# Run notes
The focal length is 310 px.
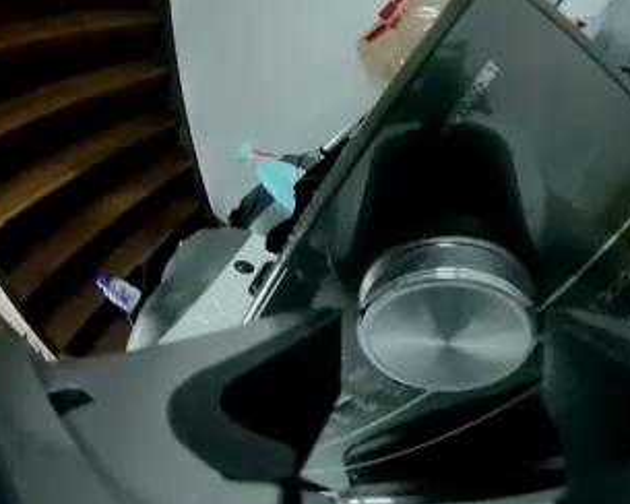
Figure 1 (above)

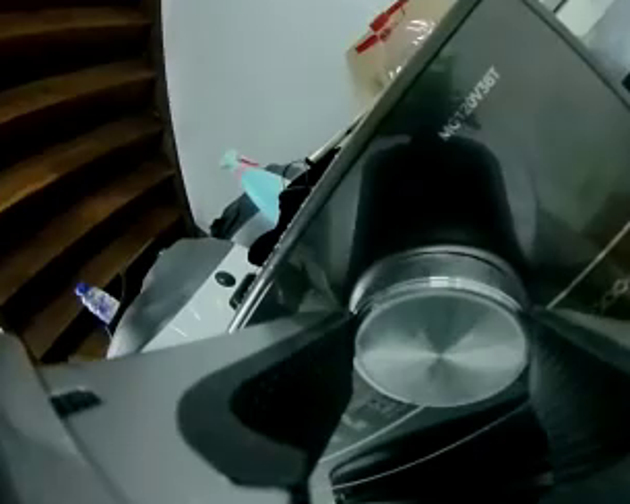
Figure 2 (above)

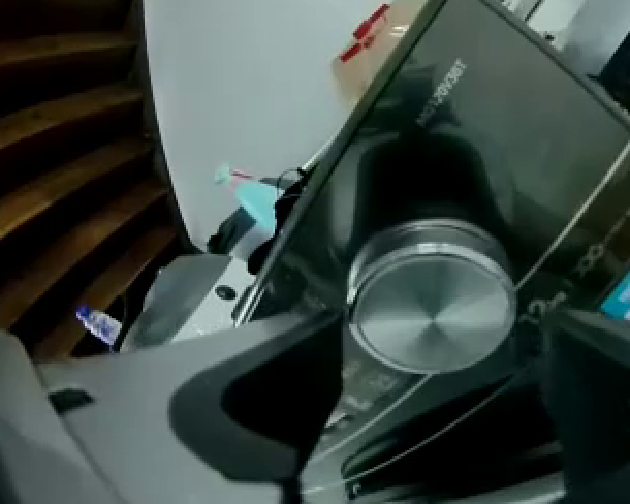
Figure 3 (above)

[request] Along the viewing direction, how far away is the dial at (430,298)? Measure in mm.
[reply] 108mm
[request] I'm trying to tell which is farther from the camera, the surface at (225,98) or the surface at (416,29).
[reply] The surface at (225,98)
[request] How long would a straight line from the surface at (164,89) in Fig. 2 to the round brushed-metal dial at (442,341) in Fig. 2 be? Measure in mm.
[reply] 1956mm
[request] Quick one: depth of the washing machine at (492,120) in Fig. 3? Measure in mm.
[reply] 85mm
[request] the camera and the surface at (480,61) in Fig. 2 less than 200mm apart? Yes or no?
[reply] Yes
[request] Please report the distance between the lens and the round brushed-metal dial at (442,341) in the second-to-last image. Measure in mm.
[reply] 105mm
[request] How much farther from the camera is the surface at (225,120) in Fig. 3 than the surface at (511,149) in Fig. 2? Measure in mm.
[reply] 1559mm
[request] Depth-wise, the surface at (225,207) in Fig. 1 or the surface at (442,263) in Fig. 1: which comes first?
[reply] The surface at (442,263) in Fig. 1
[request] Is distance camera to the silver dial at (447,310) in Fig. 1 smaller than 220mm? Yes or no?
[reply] Yes
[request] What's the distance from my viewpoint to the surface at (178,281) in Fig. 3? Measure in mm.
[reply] 830mm
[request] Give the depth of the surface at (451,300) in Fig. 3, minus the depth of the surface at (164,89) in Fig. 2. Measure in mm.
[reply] -1507mm
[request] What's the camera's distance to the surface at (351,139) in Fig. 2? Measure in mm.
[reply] 94mm
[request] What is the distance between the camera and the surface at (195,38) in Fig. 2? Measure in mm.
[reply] 1437mm
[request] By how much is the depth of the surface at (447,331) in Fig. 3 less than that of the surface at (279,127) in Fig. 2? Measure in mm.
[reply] 1505mm
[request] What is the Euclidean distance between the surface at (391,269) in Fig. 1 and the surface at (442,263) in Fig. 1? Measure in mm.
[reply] 18mm
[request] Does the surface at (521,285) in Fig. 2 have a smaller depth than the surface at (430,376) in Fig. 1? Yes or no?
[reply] Yes
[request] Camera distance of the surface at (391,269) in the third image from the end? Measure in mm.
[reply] 104mm
